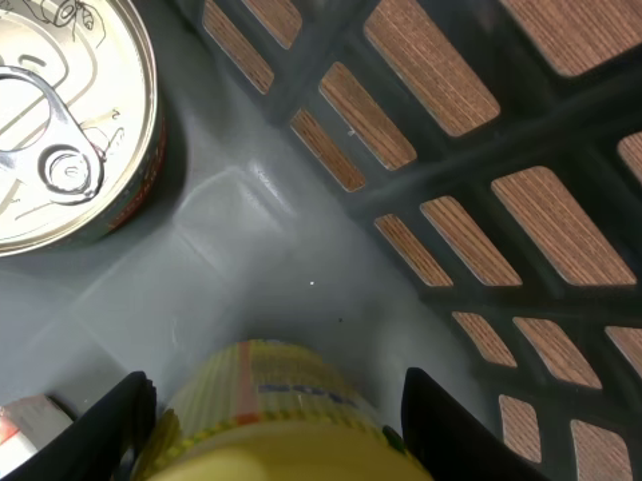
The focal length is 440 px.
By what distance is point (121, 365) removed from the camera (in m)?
0.123

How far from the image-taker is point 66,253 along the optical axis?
0.119 m

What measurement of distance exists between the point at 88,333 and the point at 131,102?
0.068m

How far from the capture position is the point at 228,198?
0.133m

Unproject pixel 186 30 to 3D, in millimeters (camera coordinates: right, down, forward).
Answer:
(-42, -66, 131)

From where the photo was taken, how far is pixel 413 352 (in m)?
0.147

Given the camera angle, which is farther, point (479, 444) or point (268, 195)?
point (268, 195)

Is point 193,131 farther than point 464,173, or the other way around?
point 193,131

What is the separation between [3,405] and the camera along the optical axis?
0.107 m

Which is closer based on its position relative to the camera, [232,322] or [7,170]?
[7,170]

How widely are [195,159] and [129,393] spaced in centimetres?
7.5

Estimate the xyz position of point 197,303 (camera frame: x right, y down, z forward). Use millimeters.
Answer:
(-38, 19, 129)

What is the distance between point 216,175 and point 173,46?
42 mm

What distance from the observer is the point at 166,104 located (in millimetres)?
129

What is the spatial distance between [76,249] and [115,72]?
2.06 inches

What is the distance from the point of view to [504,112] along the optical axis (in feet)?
0.246

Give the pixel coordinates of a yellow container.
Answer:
[269, 392]

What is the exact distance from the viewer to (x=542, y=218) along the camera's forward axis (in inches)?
3.29
